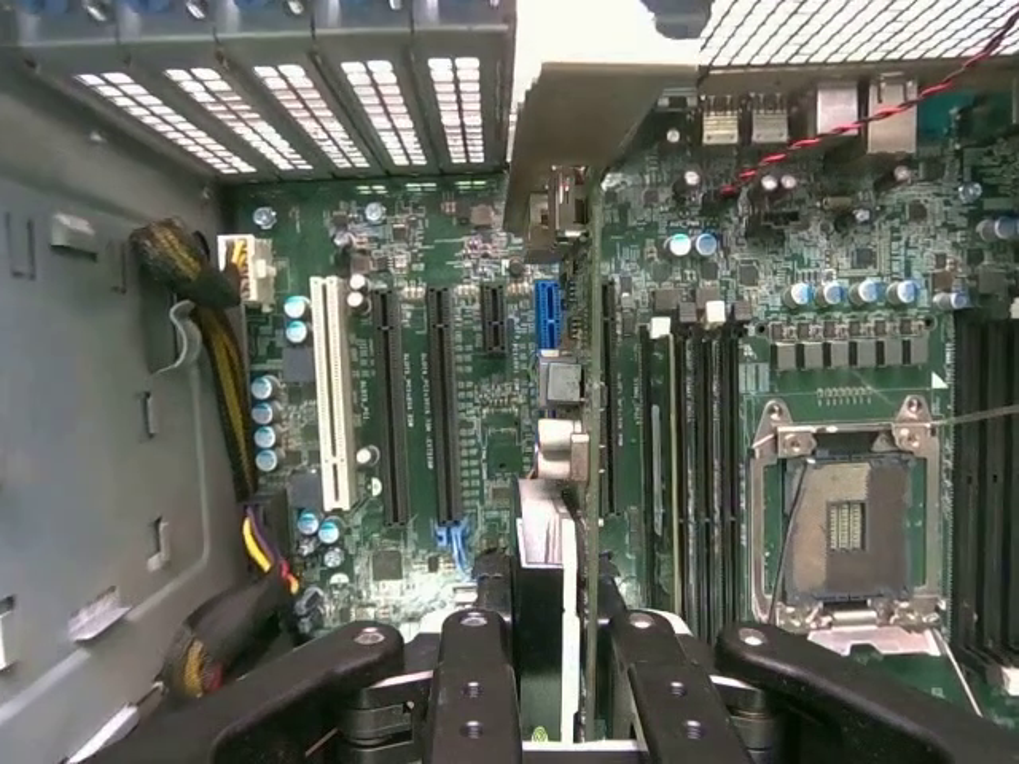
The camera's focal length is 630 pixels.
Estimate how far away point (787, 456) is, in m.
0.241
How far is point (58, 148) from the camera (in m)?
0.149
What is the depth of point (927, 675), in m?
0.254
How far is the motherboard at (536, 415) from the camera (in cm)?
24.3
